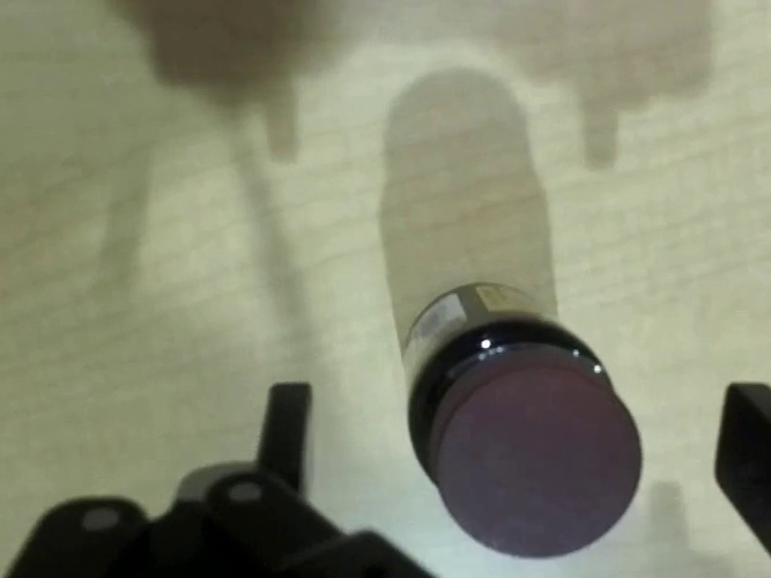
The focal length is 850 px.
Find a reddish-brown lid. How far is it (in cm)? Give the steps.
Pixel: (540, 458)
Edges: (488, 361), (581, 547)
Size in pixels = sqrt((581 - 488)**2 + (547 - 361)**2) = 208 px
Physical size ~ 4.1 cm
Depth = focal length * physical size / size in pixels = 850 * 4.1 / 208 = 16.8 cm
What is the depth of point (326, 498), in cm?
26.3
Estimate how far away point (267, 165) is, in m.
0.244
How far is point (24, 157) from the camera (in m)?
0.245
